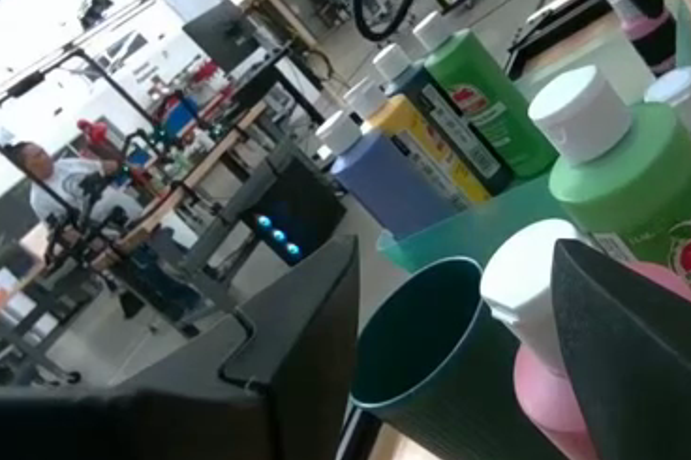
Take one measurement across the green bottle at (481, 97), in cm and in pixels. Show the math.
True size: about 4.6 cm
Edge pixels: (464, 111), (506, 77)
Size in pixels = sqrt((506 - 464)^2 + (111 - 77)^2) = 54 px
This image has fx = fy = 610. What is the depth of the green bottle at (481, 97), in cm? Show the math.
Depth = focal length * true size / size in pixels = 610 * 4.6 / 54 = 52.0 cm
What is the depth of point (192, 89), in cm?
361.2
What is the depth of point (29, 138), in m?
3.47
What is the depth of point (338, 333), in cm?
8.0
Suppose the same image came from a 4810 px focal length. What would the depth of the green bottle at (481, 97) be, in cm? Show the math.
Depth = focal length * true size / size in pixels = 4810 * 4.6 / 54 = 409.7 cm
